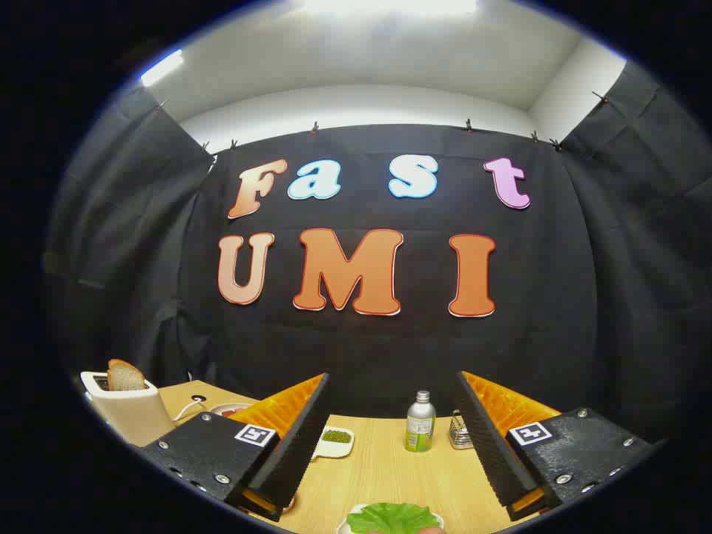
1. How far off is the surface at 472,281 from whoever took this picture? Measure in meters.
0.753 m
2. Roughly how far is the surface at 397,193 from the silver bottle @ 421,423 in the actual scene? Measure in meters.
0.879 m
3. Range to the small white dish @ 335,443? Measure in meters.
0.421 m
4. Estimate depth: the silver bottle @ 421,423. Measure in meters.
0.383 m
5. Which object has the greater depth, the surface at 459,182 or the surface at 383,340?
the surface at 459,182
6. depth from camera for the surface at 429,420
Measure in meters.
0.385 m
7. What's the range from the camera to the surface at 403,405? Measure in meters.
0.663 m
